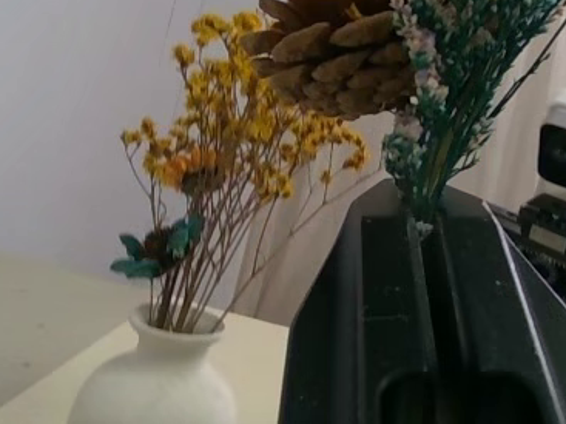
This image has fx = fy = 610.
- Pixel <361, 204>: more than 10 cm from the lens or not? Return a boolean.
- False
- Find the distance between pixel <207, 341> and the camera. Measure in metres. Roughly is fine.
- Around 0.30 m.
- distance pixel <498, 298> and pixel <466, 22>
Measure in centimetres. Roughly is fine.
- Around 4 cm.
